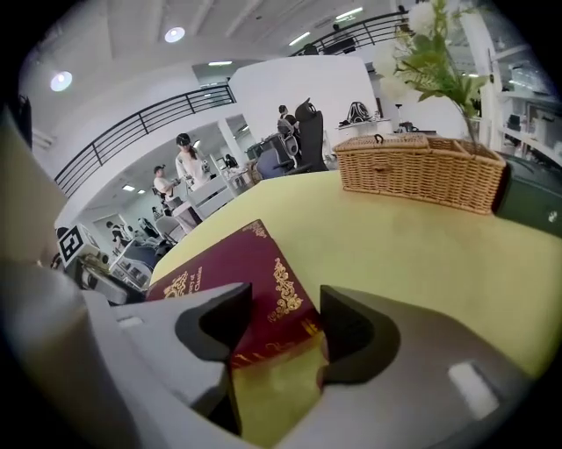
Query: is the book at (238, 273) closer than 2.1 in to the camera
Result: no
